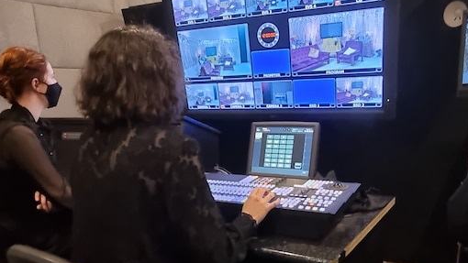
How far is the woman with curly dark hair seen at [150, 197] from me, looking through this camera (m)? 1.515 m
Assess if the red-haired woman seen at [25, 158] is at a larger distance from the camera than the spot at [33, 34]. no
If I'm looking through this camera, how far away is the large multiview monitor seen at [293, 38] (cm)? 223.0 cm
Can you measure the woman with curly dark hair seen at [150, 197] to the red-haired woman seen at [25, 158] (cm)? 74.5 cm
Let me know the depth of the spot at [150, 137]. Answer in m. 1.535 m
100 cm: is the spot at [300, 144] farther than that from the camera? yes
